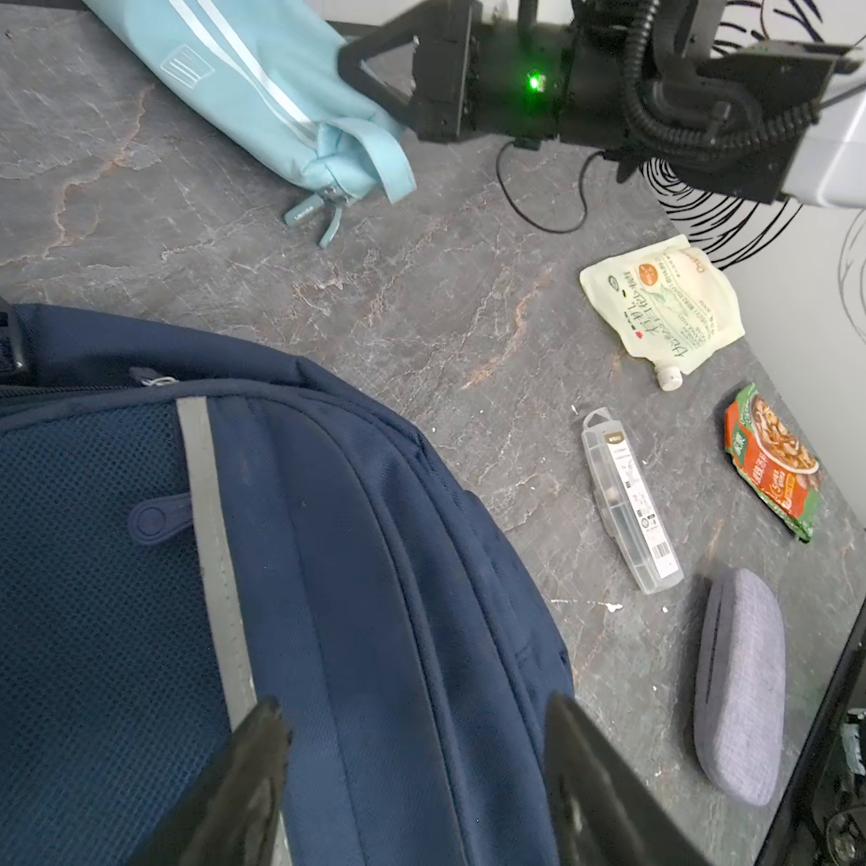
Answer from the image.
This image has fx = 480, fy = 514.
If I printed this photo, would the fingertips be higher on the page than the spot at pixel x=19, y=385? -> No
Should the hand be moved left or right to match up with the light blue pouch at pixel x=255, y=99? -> Left
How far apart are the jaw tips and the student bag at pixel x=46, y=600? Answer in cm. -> Approximately 12.4 centimetres
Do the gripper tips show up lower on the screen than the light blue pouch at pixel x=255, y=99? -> Yes
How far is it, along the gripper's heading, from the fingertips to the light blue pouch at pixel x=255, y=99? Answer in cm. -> Approximately 33.2 centimetres
